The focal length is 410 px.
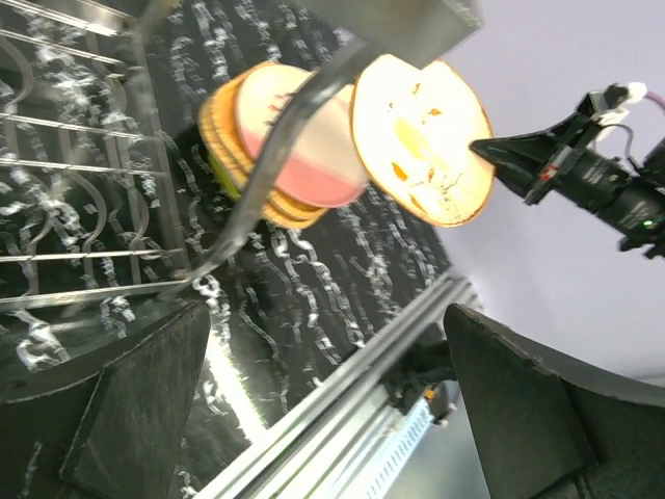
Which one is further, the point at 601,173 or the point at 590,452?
the point at 601,173

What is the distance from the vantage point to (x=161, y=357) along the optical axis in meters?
0.11

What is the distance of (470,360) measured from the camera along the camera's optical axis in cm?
12.2

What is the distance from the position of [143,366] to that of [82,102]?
0.44m

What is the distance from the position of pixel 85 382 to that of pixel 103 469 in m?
0.02

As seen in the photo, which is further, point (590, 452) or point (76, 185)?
point (76, 185)

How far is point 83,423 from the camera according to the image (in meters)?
0.07

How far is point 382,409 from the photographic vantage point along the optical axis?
1.927 ft

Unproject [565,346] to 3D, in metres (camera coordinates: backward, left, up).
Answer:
(-0.841, -0.485, -0.195)

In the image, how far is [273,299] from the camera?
1.692 ft

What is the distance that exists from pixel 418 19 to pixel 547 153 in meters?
0.38

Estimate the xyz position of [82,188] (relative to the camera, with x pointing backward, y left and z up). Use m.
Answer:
(-0.395, 0.247, 0.064)

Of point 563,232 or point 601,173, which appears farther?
point 563,232

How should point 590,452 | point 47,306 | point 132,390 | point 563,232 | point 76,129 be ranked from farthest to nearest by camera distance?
point 563,232 > point 76,129 > point 47,306 > point 132,390 > point 590,452

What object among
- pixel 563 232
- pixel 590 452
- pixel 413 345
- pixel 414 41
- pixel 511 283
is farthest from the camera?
pixel 511 283

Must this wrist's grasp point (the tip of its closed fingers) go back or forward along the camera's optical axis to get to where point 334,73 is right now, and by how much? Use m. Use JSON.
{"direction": "forward", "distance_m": 0.087}

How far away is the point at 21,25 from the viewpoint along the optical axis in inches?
15.92

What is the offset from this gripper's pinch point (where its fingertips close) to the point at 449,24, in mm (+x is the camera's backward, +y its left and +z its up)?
(-4, -46, 107)

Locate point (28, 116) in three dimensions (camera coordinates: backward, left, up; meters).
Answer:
(-0.381, 0.290, 0.130)

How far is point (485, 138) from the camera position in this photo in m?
0.47

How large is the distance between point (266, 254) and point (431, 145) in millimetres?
246

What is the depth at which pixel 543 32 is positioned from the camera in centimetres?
69.9

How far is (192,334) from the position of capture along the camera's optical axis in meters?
0.13

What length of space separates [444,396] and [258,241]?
0.42 m

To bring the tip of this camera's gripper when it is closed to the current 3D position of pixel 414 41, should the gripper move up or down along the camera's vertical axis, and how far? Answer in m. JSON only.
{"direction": "up", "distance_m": 0.101}

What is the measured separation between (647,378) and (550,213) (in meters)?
0.37

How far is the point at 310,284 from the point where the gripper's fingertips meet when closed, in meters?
0.42
